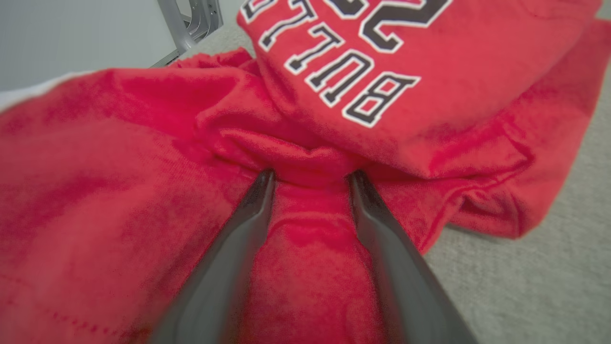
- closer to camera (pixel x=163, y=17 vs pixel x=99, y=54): pixel x=99, y=54
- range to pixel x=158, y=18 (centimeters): 45.8
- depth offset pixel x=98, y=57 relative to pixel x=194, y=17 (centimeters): -16.5
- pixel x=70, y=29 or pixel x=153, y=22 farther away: pixel x=153, y=22
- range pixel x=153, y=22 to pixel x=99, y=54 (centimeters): 12.6
